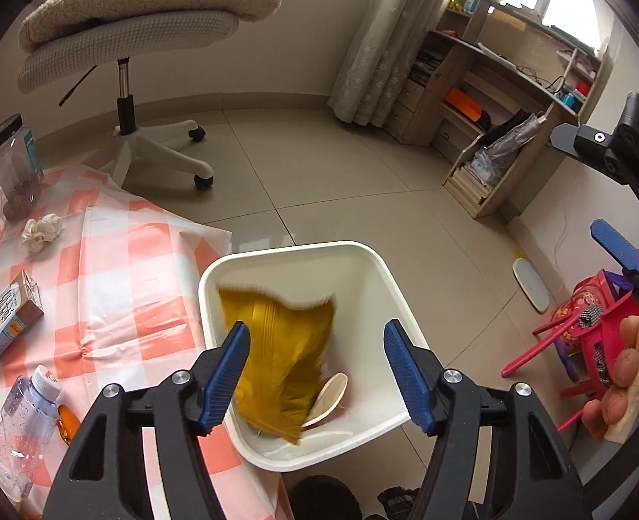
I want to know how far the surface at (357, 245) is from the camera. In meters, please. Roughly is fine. 0.33m or so.
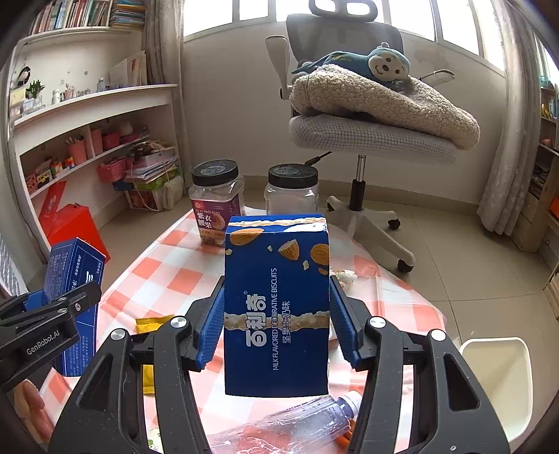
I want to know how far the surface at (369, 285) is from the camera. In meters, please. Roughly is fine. 0.34m or so.
